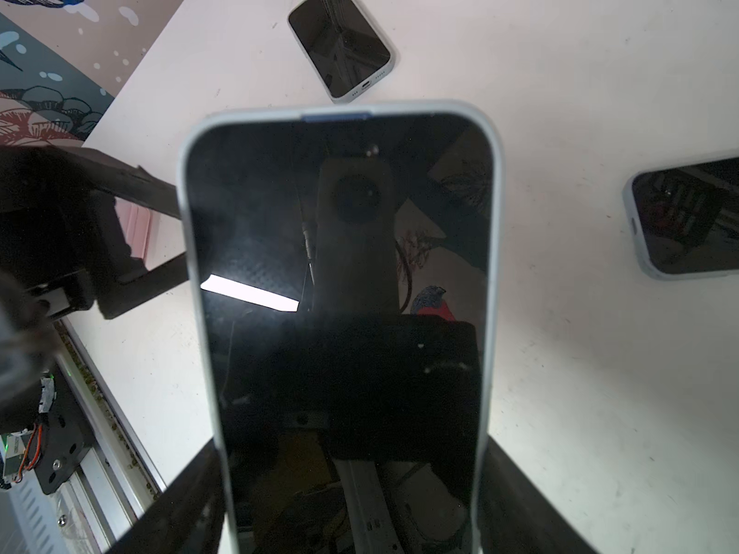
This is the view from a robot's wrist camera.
Question: Along the viewing direction, how far away is the pale grey-blue phone case at pixel (493, 202)?
a: 47 mm
b: 76 mm
Answer: b

Question: Along the viewing direction, how far away is the spot at pixel (190, 232)?
a: 8 mm
b: 34 mm
c: 71 mm
d: 16 mm
Answer: c

Question: Along the viewing direction, how far away is the spot at pixel (267, 264)?
a: 74 mm
b: 107 mm
Answer: a

Question: Along the viewing direction, how far away is the spot at pixel (38, 273)?
a: 121 mm
b: 66 mm
Answer: a

Question: Along the viewing direction, how far away is the spot at pixel (686, 145)?
a: 116 mm
b: 56 mm
c: 239 mm
Answer: c

Question: Along the viewing direction, how far away is the spot at pixel (714, 219)?
a: 549 mm
b: 346 mm
c: 873 mm
d: 217 mm
Answer: d

Question: does the spot at pixel (282, 55) sit further than 200 mm away from the lens
a: Yes
b: No
Answer: a

Question: Tell me how far into the scene the spot at pixel (160, 500) sits, measured from the camera.
a: 66 mm
b: 109 mm
Answer: a

